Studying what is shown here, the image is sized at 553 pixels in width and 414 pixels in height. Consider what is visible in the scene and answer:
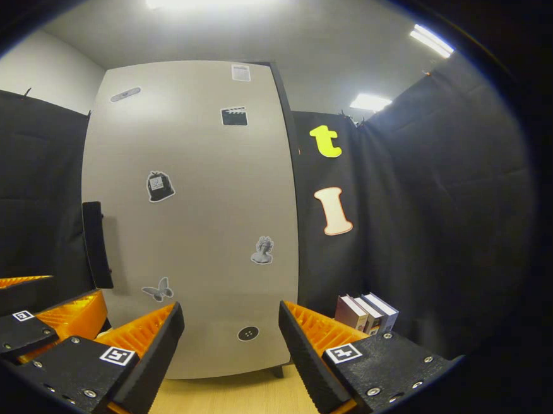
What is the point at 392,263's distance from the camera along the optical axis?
2.887ft

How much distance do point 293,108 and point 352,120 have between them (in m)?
0.46

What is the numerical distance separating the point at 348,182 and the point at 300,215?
0.90 metres

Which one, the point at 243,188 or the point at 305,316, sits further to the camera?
the point at 243,188

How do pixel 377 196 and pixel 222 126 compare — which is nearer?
pixel 222 126

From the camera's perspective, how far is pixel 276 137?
326mm

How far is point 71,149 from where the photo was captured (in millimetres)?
612

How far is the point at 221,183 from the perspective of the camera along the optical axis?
0.28 metres

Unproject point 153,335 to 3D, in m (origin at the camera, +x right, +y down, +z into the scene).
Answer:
(-0.064, 0.084, 0.077)

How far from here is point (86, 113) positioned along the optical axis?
28.02 inches

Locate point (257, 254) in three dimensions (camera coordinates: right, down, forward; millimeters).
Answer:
(-27, 82, 301)

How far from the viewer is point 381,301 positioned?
44.6 centimetres

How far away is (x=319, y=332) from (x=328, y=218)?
0.96m

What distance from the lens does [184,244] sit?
252 mm

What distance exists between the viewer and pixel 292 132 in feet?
1.10

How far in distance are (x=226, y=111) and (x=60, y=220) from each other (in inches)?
37.19

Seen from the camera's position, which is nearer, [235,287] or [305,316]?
[305,316]

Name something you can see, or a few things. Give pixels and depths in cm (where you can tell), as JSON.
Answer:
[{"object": "black upright bar handle", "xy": [97, 245]}, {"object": "pale grey cabinet door", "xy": [197, 217], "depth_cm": 26.4}]
